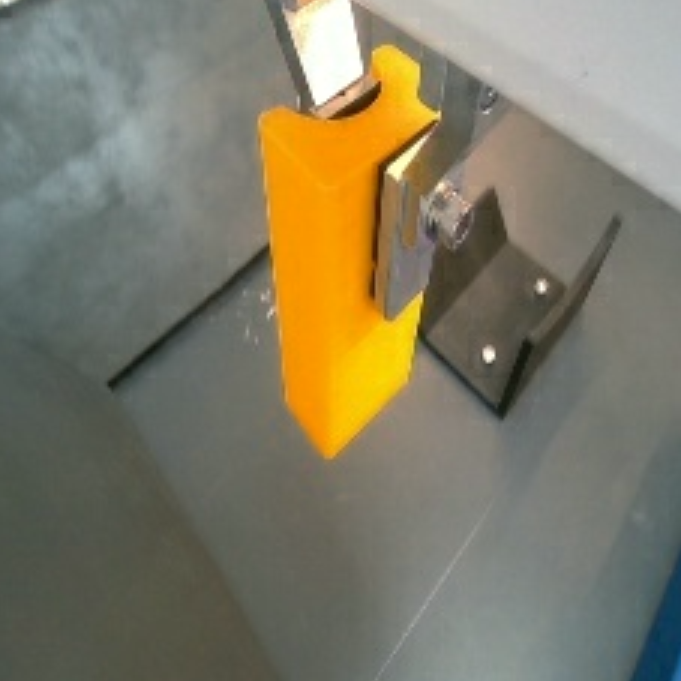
Can you tell how far the spot at pixel <142, 340> is from the camera, in mm? 374
Please tell me whether the spot at pixel <622, 373> or the spot at pixel <328, 292> is farther from the camera. spot at pixel <622, 373>
What is the direct line distance between the spot at pixel <142, 340> and the spot at pixel <622, 373>, in mm? 383
What distance is the spot at pixel <67, 241> from the camera at, in mm? 349
Distance, the spot at pixel <16, 139> to the spot at pixel <328, 292>, in mm? 317
please estimate depth for the spot at pixel <151, 331>
I need it in mm. 377
